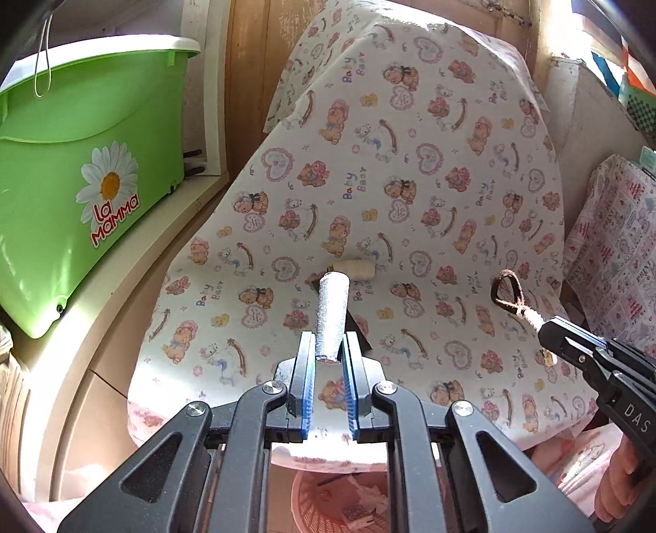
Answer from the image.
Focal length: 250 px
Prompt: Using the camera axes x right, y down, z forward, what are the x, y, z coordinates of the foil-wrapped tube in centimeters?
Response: (0.4, 0.7, 13.9)

